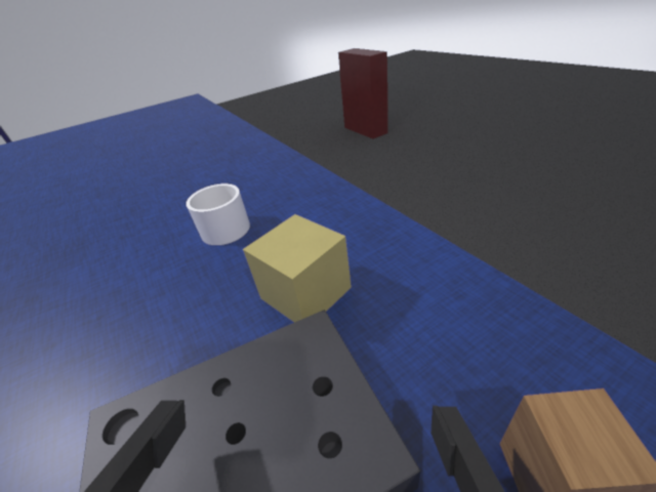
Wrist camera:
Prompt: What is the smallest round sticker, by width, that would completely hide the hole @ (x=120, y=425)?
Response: 0.6 in

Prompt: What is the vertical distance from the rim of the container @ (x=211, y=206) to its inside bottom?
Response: 1.0 in

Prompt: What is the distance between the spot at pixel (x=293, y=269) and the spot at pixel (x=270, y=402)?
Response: 2.7 in

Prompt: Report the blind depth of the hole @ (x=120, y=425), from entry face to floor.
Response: 0.2 in

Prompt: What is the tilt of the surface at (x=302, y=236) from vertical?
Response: 90 degrees

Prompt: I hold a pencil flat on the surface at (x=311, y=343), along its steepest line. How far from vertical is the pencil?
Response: 90 degrees

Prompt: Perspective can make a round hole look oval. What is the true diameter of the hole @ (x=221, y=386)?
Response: 0.4 in

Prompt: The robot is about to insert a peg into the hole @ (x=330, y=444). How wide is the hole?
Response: 0.4 in

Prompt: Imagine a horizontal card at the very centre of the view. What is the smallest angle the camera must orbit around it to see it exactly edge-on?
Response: 39 degrees

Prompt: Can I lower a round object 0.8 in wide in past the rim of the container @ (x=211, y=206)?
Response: Yes

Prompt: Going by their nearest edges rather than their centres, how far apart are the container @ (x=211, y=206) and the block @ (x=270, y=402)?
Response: 5.0 in

